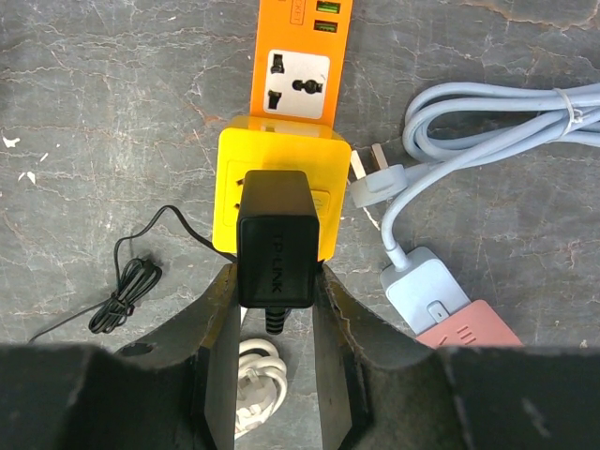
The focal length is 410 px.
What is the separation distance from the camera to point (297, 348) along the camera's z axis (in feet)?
1.049

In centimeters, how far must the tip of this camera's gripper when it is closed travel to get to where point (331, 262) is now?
15.0

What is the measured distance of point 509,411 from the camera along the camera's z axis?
3.2 cm

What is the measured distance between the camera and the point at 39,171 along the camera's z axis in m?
0.264

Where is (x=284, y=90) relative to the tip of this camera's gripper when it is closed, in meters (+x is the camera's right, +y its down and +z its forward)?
(-0.001, -0.092, 0.077)

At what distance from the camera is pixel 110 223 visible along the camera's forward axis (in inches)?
10.97

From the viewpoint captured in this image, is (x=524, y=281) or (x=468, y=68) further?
(x=524, y=281)

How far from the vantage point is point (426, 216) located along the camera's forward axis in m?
0.289

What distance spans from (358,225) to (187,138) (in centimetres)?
13.1

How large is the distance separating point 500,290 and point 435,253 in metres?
0.062

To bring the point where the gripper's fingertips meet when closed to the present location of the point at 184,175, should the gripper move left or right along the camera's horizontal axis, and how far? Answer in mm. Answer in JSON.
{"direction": "left", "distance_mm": 70}

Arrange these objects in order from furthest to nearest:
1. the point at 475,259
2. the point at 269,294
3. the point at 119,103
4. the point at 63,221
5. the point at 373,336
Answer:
the point at 475,259 > the point at 63,221 > the point at 119,103 > the point at 269,294 > the point at 373,336

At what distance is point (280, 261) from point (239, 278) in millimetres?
14

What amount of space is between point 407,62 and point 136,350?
0.241m

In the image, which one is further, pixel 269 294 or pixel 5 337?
pixel 5 337

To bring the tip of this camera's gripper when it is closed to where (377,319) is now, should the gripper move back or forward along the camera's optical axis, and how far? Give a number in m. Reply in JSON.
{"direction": "back", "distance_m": 0.054}

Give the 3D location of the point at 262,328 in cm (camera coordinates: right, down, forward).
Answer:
(-3.0, 8.0, 31.2)

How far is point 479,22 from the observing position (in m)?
0.249

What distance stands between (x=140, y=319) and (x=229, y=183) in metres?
0.178

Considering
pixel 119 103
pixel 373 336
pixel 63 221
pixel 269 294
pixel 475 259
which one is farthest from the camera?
pixel 475 259

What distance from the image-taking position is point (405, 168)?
27.6cm

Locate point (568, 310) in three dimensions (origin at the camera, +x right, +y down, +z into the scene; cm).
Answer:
(20.9, 6.7, 32.1)

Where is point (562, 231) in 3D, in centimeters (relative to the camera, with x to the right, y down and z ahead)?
(18.9, 0.4, 29.8)

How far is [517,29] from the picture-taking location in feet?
0.826

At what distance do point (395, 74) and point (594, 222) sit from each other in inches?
7.19

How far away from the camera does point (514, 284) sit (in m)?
0.311
